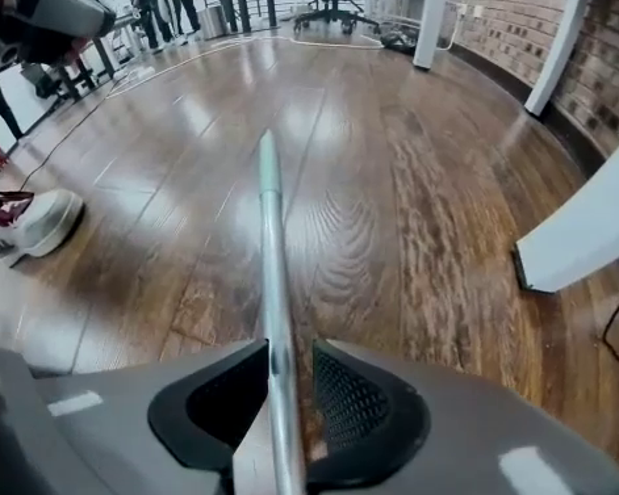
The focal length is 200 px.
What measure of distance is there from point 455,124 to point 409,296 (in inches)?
14.03

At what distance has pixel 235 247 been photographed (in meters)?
0.164

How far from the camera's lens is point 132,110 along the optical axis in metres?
0.354

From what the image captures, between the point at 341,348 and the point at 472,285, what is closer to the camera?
the point at 341,348

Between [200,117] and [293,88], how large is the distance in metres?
0.192

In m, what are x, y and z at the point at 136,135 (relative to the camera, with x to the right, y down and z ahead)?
(-0.338, -0.223, 0.274)

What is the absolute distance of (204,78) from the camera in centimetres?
41.9

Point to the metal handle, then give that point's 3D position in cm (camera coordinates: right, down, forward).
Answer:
(270, 242), at (-3.3, -0.4, 16.4)

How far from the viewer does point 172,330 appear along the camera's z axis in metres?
0.128

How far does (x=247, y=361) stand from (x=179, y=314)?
93 millimetres

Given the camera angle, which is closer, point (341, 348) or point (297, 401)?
point (341, 348)

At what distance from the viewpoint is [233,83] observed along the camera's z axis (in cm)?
36.9

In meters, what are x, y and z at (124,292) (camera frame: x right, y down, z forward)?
(-0.173, 0.044, 0.139)

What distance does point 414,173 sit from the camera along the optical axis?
0.211 m

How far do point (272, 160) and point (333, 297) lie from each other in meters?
0.167

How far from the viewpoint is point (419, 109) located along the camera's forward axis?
0.996ft

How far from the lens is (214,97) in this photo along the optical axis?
0.328 meters

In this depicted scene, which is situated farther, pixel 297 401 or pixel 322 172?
pixel 322 172
